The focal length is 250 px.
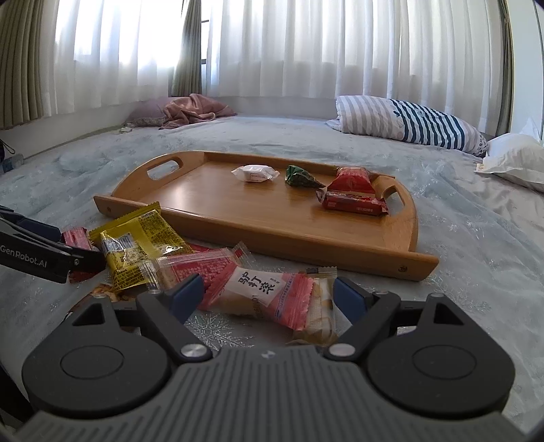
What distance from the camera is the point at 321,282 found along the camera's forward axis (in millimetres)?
170

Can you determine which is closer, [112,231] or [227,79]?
[112,231]

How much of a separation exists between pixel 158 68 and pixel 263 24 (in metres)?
0.766

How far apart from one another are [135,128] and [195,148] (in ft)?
2.981

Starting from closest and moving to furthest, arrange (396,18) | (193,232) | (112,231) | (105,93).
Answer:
(112,231) < (193,232) < (105,93) < (396,18)

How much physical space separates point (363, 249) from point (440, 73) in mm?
1763

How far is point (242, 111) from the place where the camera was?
1.719 metres

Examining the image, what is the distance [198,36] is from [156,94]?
21.75 inches

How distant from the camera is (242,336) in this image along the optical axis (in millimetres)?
140

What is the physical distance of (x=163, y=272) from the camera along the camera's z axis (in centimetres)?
16.1

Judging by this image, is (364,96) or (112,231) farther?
(364,96)

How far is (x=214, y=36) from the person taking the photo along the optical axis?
1.481 metres

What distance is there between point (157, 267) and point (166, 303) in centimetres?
8.4

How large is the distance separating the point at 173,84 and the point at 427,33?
177.7 centimetres

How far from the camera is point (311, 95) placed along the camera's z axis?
60.63 inches

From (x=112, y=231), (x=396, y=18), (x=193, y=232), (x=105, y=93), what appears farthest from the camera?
(x=396, y=18)

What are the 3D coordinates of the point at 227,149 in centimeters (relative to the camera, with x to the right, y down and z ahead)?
(-9.0, -14.3, 52.6)

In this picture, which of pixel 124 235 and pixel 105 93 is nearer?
pixel 124 235

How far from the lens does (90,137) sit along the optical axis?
0.957 m

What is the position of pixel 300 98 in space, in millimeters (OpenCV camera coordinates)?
(208, -796, 1576)

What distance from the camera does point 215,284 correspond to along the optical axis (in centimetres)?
16.1

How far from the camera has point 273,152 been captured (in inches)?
21.63

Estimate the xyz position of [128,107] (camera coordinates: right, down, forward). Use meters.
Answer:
(-0.836, -0.647, 1.236)
